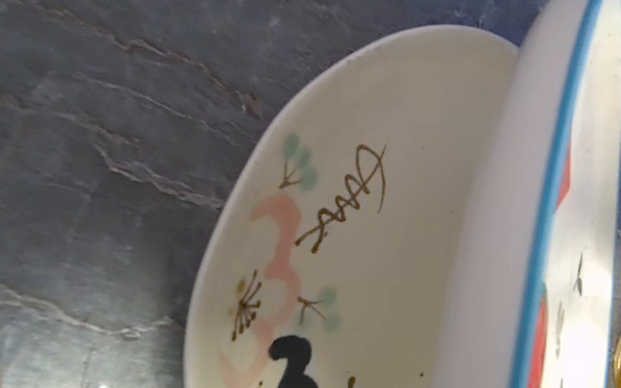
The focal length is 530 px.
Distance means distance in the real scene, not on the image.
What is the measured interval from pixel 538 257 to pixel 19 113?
0.131m

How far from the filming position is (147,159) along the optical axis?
160 millimetres

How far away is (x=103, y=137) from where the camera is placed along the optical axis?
0.155 meters

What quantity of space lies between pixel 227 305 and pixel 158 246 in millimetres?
25

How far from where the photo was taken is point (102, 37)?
0.498 feet

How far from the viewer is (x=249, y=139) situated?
17.3cm

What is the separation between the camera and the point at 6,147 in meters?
0.146

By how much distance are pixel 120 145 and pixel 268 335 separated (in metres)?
0.067

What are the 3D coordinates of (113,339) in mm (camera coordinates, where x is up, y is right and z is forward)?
(-39, -53, 163)

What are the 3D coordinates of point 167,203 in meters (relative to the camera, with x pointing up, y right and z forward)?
(-0.003, -0.038, 0.164)

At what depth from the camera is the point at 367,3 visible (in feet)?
0.611

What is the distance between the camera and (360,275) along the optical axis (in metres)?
0.189

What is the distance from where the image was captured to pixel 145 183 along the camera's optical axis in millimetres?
161

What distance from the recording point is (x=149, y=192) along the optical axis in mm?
162

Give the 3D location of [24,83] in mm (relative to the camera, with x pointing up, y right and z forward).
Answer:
(24, -65, 146)
